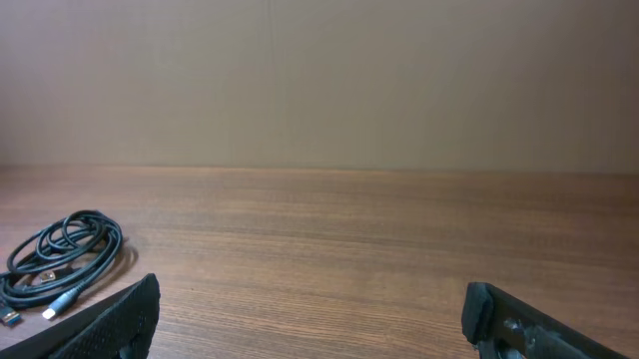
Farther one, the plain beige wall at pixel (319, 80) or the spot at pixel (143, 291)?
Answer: The plain beige wall at pixel (319, 80).
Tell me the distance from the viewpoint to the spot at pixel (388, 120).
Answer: 583mm.
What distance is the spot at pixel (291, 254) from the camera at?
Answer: 408mm.
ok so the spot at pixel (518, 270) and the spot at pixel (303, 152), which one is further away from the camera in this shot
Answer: The spot at pixel (303, 152).
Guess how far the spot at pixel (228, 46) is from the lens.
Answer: 582mm.
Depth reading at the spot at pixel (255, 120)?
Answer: 635mm.
